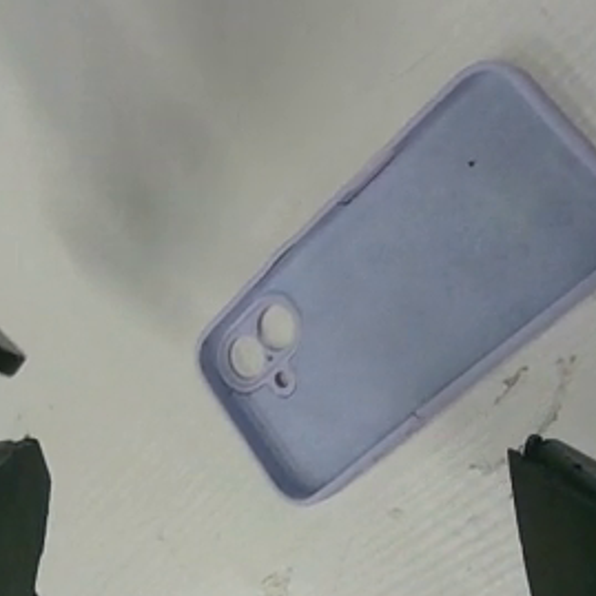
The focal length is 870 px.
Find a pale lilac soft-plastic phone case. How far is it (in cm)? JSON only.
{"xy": [488, 218], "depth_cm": 26.6}
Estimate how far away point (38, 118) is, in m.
0.370
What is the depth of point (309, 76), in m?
0.299
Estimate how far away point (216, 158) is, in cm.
32.1
